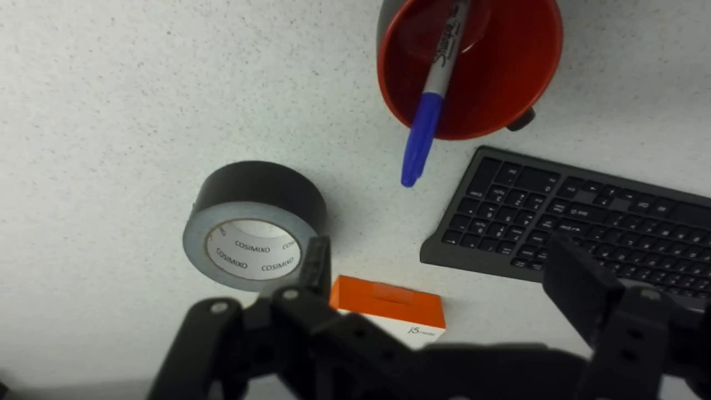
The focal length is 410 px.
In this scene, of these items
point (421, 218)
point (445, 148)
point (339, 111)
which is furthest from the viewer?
point (421, 218)

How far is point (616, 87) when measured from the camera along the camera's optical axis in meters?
0.300

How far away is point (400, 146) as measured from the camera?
13.17 inches

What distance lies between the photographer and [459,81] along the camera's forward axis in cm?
25.7

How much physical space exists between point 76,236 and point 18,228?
0.165 feet

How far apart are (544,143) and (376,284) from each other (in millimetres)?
226

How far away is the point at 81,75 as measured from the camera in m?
0.285

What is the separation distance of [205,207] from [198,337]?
8.93 inches

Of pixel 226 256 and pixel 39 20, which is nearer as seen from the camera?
pixel 39 20

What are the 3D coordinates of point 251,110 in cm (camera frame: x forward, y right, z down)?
(30.6, -7.9, -6.8)

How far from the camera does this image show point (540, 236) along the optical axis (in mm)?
383

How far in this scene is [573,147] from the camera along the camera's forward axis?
1.102 ft

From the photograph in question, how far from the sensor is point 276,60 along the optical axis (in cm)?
28.0

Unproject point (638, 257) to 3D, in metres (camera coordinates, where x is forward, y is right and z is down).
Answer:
(0.407, 0.281, 0.056)

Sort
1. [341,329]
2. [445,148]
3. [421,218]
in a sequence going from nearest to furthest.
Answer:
[341,329]
[445,148]
[421,218]

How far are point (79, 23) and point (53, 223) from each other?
0.213 metres

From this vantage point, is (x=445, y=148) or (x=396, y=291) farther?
(x=396, y=291)

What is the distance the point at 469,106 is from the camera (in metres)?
0.240

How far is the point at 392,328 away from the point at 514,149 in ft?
0.757

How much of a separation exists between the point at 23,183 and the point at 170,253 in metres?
0.136

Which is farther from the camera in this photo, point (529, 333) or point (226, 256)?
point (529, 333)

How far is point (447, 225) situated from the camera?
375mm

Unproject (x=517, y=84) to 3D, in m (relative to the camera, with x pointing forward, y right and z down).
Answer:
(0.224, 0.088, -0.064)
